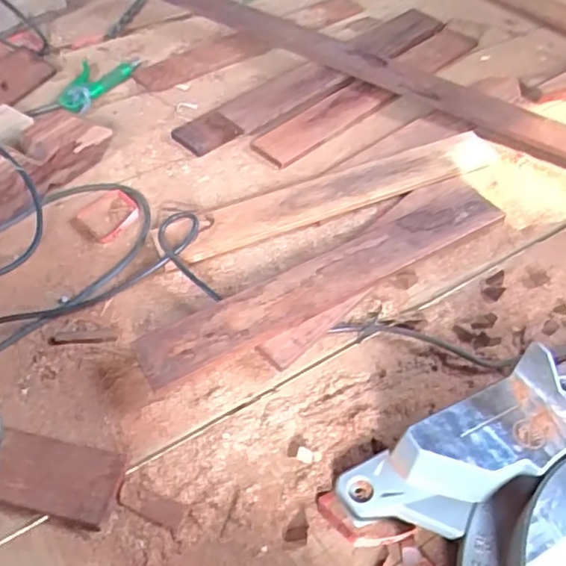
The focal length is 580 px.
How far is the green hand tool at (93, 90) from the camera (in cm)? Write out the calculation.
Edge pixels: (68, 110), (138, 59)
Actual size across the view ≈ 14.2 cm
Size in the image = √((138 − 68)² + (110 − 59)²) = 87 px
Depth = focal length × actual size ÷ size in the image = 580 × 14.2 ÷ 87 = 94.7 cm
